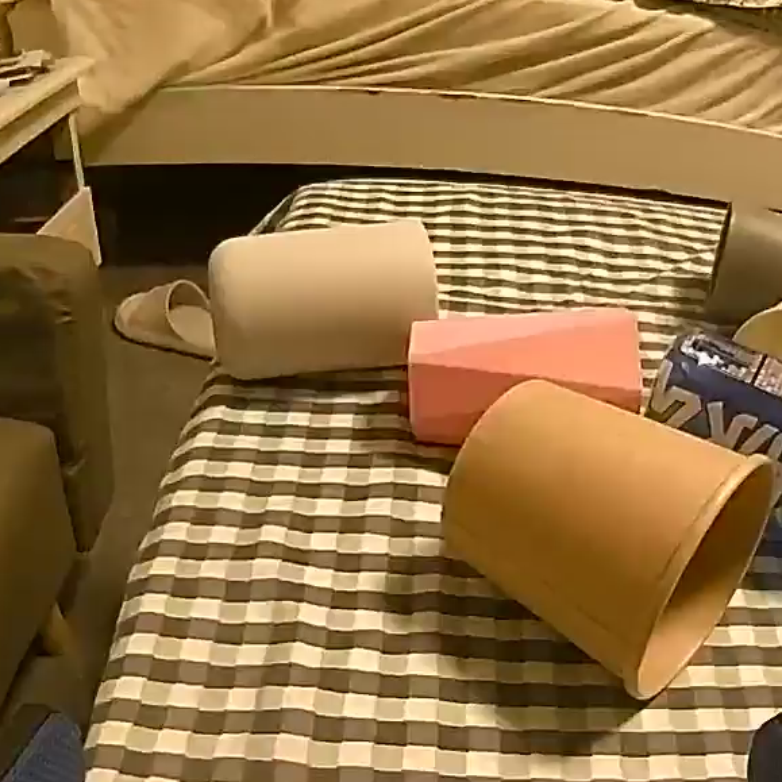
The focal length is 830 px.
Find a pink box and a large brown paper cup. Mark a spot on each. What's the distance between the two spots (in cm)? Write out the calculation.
Pink box: pixel (462, 365), depth: about 33.5 cm
Large brown paper cup: pixel (613, 523), depth: about 23.8 cm
Gap across the image: about 7.1 cm
Depth gap = 33.5 - 23.8 = 9.7 cm
Straight-line distance = sqrt(gap across the image^2 + depth gap^2) = sqrt(7.1^2 + 9.7^2) = 12.0 cm
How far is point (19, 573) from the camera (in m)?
0.679
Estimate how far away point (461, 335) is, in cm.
34.2
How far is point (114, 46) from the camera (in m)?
1.186
